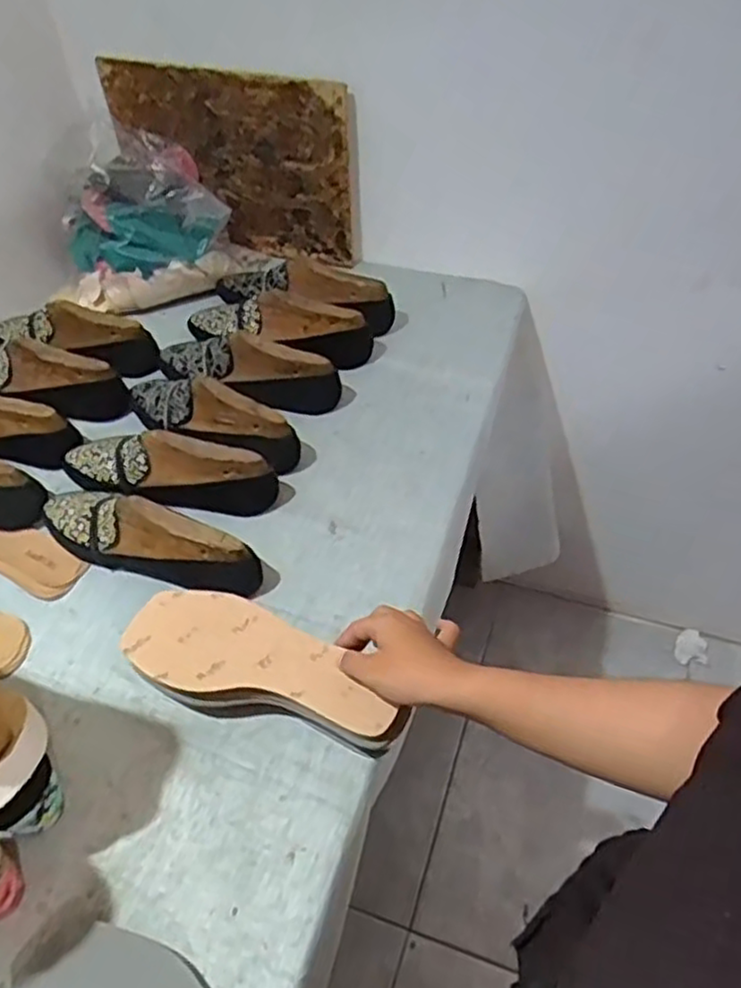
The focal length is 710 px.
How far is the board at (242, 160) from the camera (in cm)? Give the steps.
Edges: (110, 115), (353, 142)
True size: about 35.3 cm
Size in the image = sqrt((353 - 110)^2 + (142 - 115)^2) = 244 px
Distance from the camera = focal length * true size / size in the image = 710 * 35.3 / 244 = 102.7 cm
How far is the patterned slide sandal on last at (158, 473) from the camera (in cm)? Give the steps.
Edges: (69, 451), (279, 493)
True size: about 23.6 cm
Size in the image = sqrt((279 - 69)^2 + (493 - 451)^2) = 214 px
Distance from the camera = focal length * true size / size in the image = 710 * 23.6 / 214 = 78.3 cm
